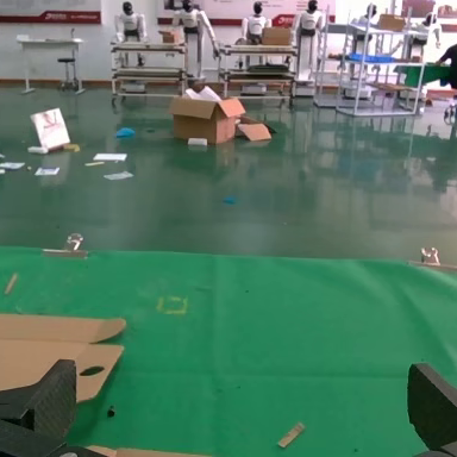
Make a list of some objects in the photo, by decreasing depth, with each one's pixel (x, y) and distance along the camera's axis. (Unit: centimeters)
- white table: [27, 44], 737.0 cm
- open brown cardboard box: [271, 36], 715.5 cm
- humanoid robot: [131, 26], 714.6 cm
- metal rack cart: [126, 81], 710.9 cm
- metal rack cart: [262, 75], 692.0 cm
- metal rack cart: [361, 77], 688.9 cm
- open brown cardboard box: [213, 121], 437.1 cm
- metal clamp: [72, 249], 79.3 cm

